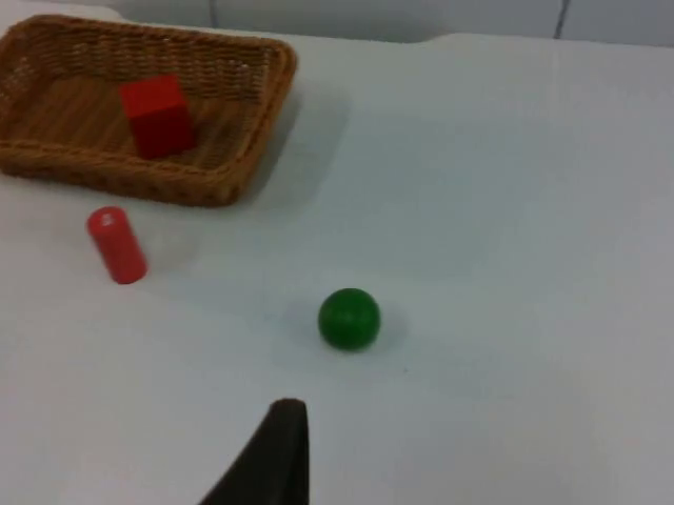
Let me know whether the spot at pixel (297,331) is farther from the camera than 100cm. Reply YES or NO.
NO

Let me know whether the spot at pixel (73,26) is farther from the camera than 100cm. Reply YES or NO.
NO

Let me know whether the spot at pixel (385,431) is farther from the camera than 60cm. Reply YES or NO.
NO

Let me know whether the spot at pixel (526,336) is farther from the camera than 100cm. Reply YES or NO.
NO

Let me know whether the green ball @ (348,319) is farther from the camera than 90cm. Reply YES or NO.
NO

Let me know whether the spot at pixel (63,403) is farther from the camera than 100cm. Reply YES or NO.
NO

